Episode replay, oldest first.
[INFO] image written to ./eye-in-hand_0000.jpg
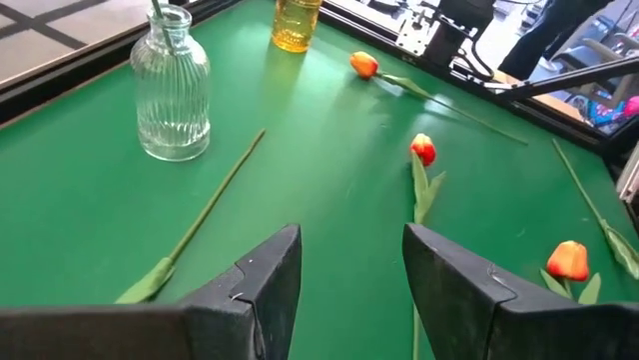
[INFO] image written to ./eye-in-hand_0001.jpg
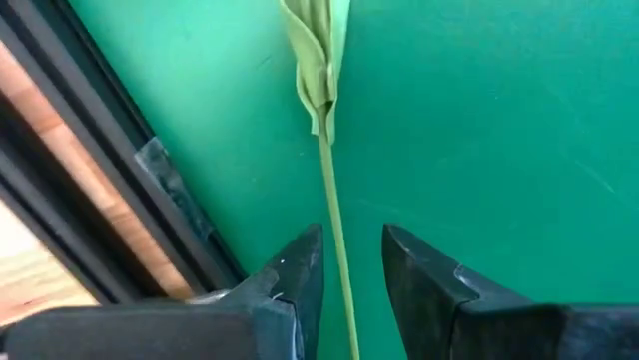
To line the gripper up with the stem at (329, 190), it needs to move 7 millimeters left.
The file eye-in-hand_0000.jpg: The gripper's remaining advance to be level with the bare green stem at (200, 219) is 155 millimeters.
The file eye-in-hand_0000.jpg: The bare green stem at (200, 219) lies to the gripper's left.
